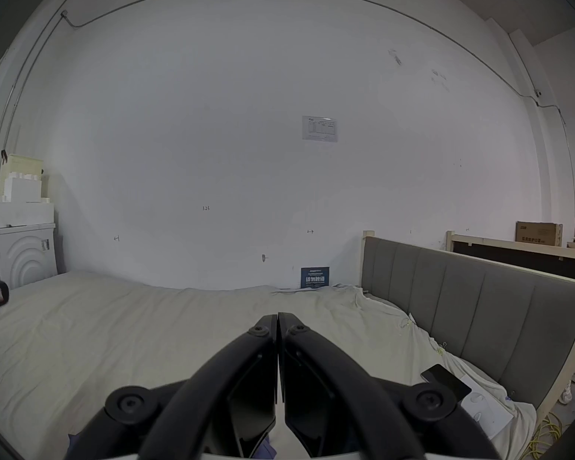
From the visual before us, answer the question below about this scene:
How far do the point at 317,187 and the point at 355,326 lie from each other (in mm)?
802

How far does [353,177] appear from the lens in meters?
1.252

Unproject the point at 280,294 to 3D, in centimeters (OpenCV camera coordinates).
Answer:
(-3.6, 34.4, 108.3)

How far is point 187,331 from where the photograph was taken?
0.642 m

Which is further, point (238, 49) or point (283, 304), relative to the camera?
point (238, 49)

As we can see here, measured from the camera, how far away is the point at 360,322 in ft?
2.442

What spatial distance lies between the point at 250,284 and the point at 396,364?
912 mm

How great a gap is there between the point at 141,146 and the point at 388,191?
1634 millimetres

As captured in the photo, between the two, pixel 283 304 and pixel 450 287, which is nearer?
pixel 450 287

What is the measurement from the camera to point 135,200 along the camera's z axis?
42.70 inches

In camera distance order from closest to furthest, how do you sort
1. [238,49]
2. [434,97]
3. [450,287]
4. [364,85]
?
[450,287] → [238,49] → [364,85] → [434,97]

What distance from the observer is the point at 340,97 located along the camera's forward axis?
3.944 feet

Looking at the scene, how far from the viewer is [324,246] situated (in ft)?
4.127

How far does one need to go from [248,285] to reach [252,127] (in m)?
0.940

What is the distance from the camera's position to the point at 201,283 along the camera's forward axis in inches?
46.03

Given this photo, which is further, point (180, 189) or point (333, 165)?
point (333, 165)

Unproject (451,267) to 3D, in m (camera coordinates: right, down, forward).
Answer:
(0.514, 0.119, 0.527)

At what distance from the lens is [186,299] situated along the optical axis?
93.2 cm

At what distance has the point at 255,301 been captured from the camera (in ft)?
3.213

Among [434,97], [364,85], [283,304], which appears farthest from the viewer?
[434,97]

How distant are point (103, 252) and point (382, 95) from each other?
7.435 ft

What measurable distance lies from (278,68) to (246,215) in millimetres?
1011

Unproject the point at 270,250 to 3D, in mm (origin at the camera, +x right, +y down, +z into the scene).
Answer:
(-96, 121, 1216)
